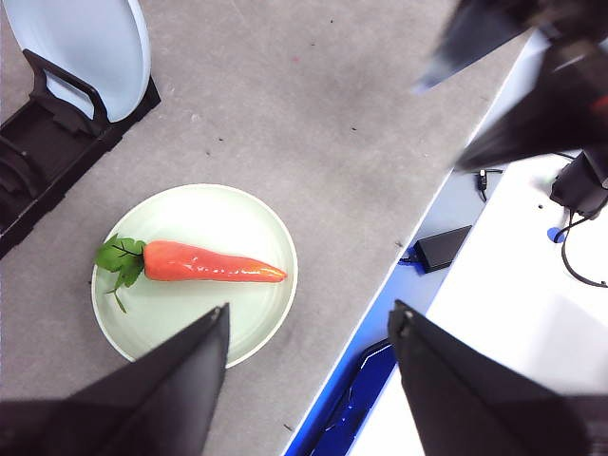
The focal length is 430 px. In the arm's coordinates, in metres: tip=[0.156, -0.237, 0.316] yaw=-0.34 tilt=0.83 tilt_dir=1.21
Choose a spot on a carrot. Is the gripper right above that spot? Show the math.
Carrot: pixel (209, 264)
Spot straight below the gripper: (303, 406)
Error right in the image ≈ -0.093 m
Error up in the image ≈ 0.126 m
Image right, in the arm's axes = (cos(yaw), sin(yaw)) = (cos(-0.34), sin(-0.34)) = (0.943, -0.333)
Image up, in the arm's axes = (-sin(yaw), cos(yaw)) = (0.333, 0.943)
Move = error right * image right + error up * image up = -0.093 * (0.943, -0.333) + 0.126 * (0.333, 0.943) = (-0.046, 0.150) m
New position = tip + move = (0.156, -0.237) + (-0.046, 0.150) = (0.110, -0.087) m
Length of the move = sqrt((-0.046)^2 + 0.150^2) = 0.157 m
Lined up (within 0.02 m)? 0.157 >= 0.02, so no
